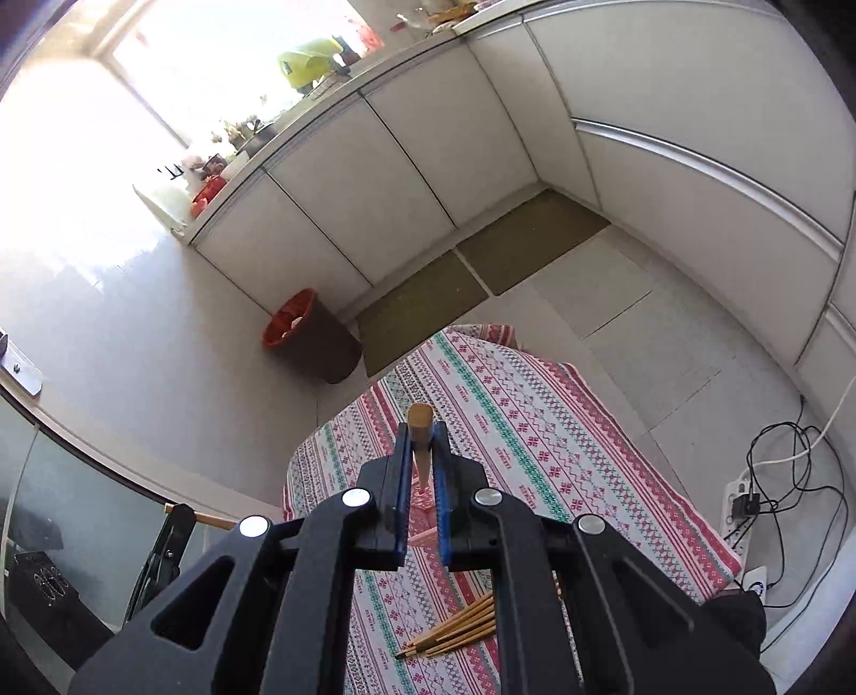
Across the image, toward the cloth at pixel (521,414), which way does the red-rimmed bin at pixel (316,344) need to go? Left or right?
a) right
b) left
a
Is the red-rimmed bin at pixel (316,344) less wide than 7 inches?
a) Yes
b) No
b
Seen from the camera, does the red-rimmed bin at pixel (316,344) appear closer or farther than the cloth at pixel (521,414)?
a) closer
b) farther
b
